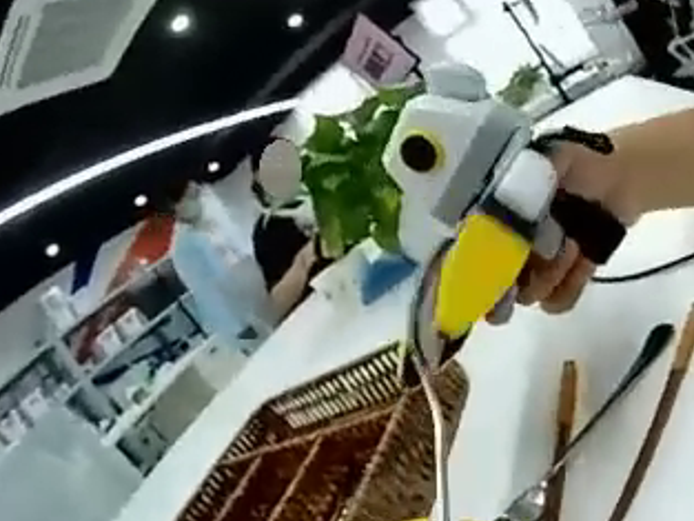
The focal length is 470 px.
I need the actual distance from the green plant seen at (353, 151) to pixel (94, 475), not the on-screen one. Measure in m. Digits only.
0.84
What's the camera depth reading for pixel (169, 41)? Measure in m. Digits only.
3.21
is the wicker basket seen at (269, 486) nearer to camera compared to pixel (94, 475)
Yes
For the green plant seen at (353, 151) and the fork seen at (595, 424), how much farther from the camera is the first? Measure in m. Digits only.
0.49
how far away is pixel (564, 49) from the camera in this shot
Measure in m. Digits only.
4.07
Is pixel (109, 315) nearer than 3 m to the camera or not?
No
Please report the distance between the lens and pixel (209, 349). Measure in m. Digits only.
3.05
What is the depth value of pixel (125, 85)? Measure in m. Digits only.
3.31
